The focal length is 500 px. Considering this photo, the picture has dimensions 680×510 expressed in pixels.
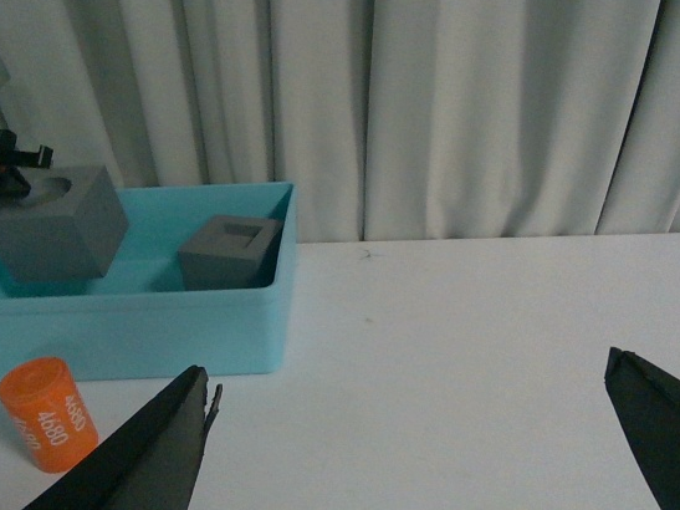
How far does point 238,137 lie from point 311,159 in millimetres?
93

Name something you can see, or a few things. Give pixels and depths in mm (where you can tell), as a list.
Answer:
- box (137, 315)
- cylinder (50, 413): 358 mm

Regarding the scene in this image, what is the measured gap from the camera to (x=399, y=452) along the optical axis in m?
0.396

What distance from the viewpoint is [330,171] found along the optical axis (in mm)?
637

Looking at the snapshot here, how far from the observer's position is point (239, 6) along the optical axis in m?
0.514

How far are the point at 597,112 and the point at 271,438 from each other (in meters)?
0.524

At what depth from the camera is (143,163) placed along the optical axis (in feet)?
2.099

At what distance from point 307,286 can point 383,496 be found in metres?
0.288

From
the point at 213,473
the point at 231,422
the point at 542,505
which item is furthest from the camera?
the point at 231,422

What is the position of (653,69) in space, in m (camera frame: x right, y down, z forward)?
(0.360, -0.214, 0.560)

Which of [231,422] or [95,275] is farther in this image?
[95,275]

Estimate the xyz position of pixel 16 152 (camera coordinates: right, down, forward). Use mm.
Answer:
(-270, -86, 415)

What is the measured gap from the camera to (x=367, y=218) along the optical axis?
678 mm

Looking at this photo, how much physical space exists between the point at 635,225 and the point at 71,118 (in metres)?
0.752

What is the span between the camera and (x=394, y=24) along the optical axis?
0.523m

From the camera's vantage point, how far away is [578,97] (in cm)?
58.3

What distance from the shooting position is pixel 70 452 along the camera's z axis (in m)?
0.381
